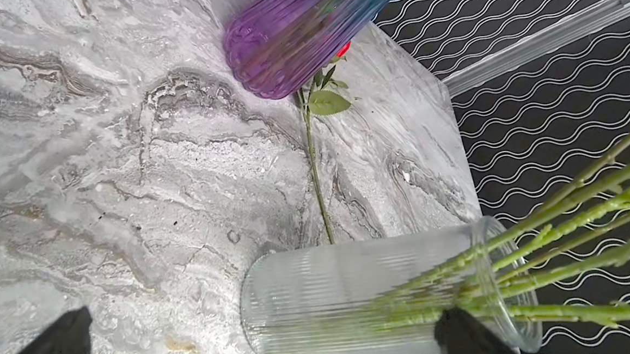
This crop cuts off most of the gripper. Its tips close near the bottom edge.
Q1. How far apart sideways are the gripper tips and the purple-blue vase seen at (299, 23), and in what direction, in cm? No need to be exact. Count right as positive.
A1. 4

Q2. the depth at the purple-blue vase, in cm? No need to be exact.
A2. 35

Q3. Seen from my wrist camera, is the purple-blue vase above or below my line, and how far, in cm? No need to be exact. Positive means down.
A3. -1

